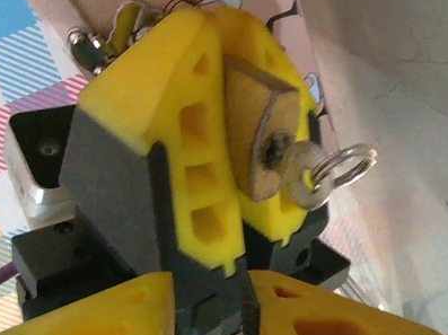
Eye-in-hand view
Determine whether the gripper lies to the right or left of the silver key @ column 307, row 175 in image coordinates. Left
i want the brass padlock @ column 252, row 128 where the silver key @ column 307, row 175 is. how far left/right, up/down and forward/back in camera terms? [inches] 0.6 in to the right; 0.5 in down; 0.3 in forward
